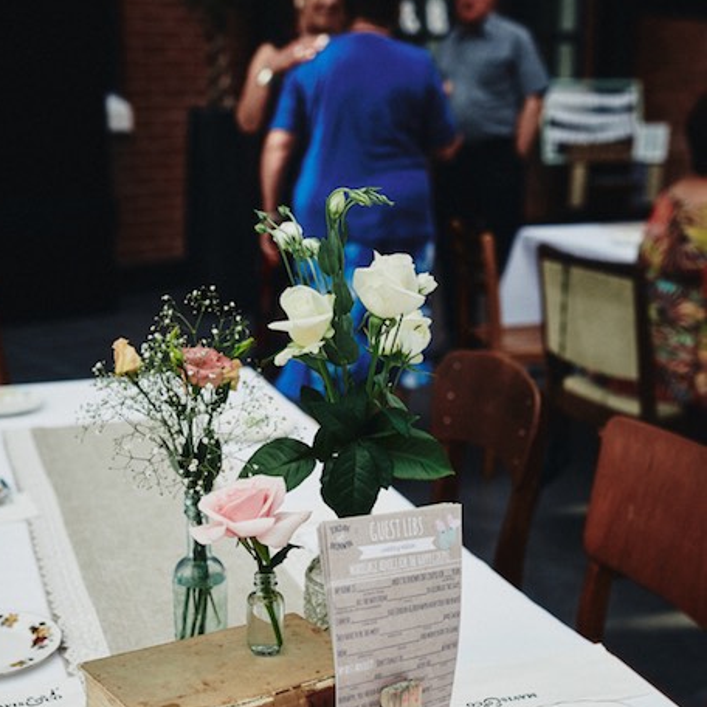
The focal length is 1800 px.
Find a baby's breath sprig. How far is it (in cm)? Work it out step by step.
Pixel: (174, 391)
Edge pixels: (144, 484), (208, 287)
Apparent span = √((208 - 144)² + (484 - 287)²) = 207 px
Actual span ≈ 19.1 cm
Distance from the camera = focal length · actual span / apparent span = 1800 · 19.1 / 207 = 166.1 cm
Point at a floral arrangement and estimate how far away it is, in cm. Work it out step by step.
Pixel: (351, 362)
Edge pixels: (338, 188), (363, 513)
Apparent span = √((363 - 338)² + (513 - 188)²) = 326 px
Actual span ≈ 28.6 cm
Distance from the camera = focal length · actual span / apparent span = 1800 · 28.6 / 326 = 157.9 cm
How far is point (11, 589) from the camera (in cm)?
197.4
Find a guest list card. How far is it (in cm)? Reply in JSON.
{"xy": [391, 611], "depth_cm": 147.1}
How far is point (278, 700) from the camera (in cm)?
149.9
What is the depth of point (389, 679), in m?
1.49
